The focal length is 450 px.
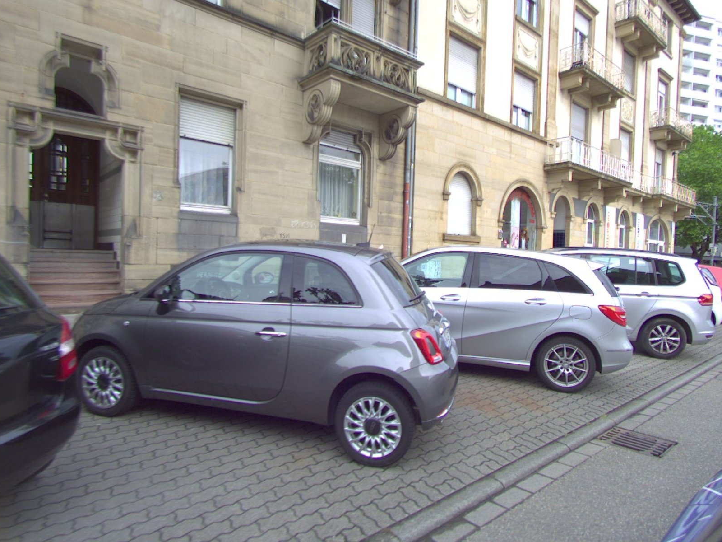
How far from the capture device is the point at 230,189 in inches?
353

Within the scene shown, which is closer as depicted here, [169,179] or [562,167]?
[169,179]

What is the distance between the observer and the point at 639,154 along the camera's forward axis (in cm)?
2251

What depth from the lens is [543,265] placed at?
17.5ft

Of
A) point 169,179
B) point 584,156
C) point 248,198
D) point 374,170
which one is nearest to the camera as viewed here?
point 169,179

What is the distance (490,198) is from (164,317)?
1246 cm

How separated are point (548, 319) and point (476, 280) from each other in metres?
0.89

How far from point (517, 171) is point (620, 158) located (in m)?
8.05

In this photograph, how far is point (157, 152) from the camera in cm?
776

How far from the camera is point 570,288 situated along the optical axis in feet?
16.8

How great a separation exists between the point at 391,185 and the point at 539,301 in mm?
6859

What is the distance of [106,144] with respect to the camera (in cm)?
736

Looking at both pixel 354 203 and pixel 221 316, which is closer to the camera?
pixel 221 316

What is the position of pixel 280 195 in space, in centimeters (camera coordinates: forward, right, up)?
(936, -169, 153)

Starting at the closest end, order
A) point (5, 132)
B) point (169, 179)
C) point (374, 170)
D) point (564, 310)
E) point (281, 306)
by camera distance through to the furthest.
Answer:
point (281, 306), point (564, 310), point (5, 132), point (169, 179), point (374, 170)

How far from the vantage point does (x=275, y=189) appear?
9285 mm

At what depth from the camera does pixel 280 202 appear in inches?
369

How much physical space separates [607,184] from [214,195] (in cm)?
1746

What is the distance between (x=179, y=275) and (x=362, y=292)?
1.52 metres

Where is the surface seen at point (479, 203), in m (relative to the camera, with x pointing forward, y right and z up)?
(13.91, 3.67, 2.01)

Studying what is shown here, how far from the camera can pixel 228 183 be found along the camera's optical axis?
884cm

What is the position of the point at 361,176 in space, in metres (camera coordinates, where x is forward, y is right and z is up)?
(11.13, 0.01, 2.25)

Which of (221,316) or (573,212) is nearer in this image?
(221,316)
